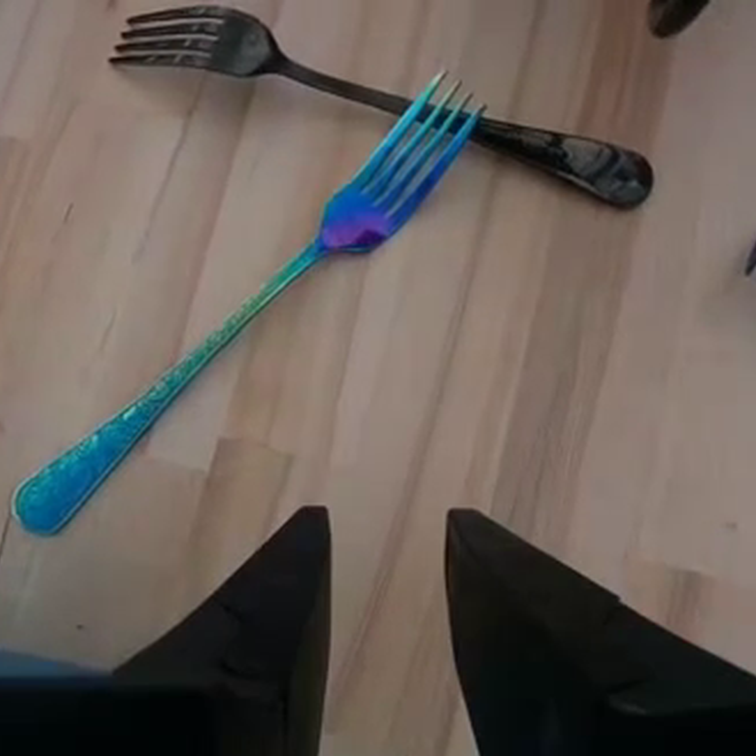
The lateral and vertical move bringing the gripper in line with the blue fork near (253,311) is four centimetres to the left and zero centimetres up.
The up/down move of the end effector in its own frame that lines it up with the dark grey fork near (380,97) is seven centimetres up.
